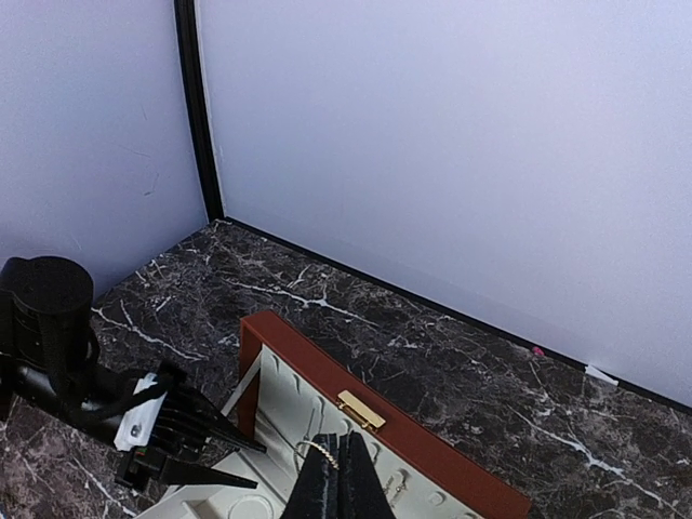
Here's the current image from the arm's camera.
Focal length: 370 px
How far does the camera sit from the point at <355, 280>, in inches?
Its depth is about 25.2 inches.
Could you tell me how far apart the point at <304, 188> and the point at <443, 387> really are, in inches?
About 16.2 inches, straight-line.
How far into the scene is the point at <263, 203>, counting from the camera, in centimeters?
That's 74.7 centimeters.
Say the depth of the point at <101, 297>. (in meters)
0.598 meters.
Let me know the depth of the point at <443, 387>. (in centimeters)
46.2 centimeters or so.
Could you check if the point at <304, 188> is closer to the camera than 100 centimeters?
Yes
